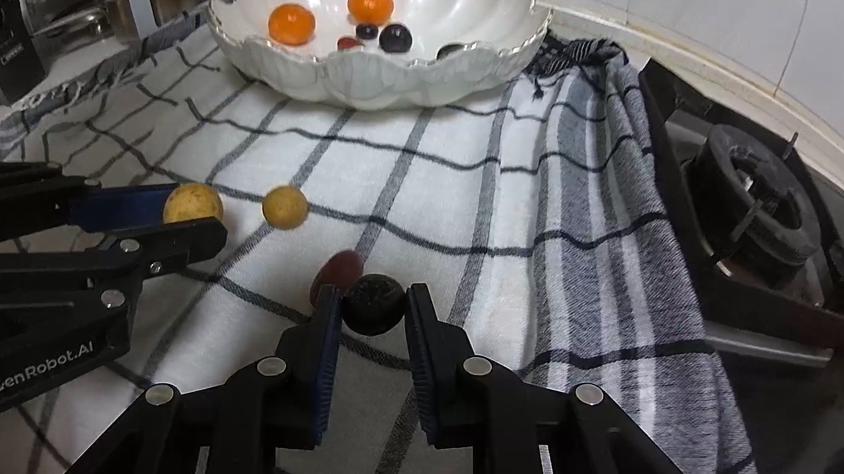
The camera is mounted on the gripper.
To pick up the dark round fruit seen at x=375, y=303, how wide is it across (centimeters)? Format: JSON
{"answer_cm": 2.2}
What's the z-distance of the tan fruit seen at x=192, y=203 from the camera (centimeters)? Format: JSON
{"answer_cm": 14.2}
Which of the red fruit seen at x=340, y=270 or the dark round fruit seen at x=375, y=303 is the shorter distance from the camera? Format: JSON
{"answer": "dark round fruit"}
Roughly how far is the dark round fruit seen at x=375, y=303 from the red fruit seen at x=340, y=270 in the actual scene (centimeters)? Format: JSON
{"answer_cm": 4.3}
